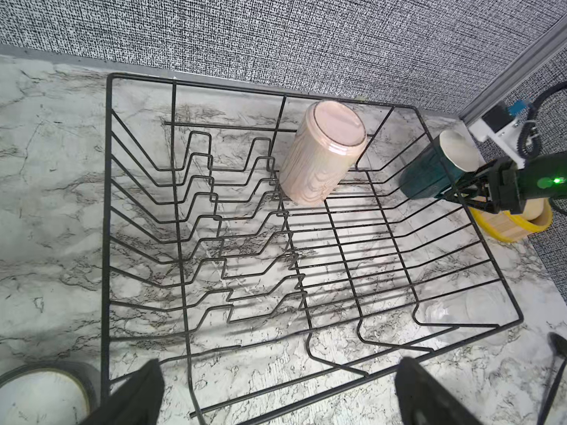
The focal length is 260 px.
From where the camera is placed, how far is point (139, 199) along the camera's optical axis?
0.337 m

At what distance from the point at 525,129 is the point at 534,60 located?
16.92 inches

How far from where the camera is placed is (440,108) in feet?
2.386

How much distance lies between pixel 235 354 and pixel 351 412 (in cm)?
16.0

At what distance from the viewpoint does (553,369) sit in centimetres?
45.7

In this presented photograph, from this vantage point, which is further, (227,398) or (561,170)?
(561,170)

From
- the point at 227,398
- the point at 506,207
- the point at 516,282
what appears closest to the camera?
the point at 227,398

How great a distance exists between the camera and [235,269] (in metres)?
0.339

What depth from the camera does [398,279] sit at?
423 millimetres

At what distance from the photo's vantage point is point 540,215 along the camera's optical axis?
0.538 metres

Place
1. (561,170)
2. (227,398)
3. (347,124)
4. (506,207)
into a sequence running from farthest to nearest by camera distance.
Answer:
(506,207) → (561,170) → (347,124) → (227,398)

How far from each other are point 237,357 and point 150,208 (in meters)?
0.208

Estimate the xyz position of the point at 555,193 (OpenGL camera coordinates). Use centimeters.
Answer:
(35.7, 2.3, -35.3)

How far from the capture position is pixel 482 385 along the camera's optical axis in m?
0.393

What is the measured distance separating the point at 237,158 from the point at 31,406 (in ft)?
1.151

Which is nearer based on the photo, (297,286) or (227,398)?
(227,398)

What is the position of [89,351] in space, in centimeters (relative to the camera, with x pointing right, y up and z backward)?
(-19.9, -13.3, -25.2)

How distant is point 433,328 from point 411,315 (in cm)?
4.3

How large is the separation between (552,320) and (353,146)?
55.0cm

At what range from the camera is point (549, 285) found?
0.552 metres

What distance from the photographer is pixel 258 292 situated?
337mm

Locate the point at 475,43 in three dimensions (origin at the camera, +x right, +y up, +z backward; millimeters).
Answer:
(415, 342, -592)
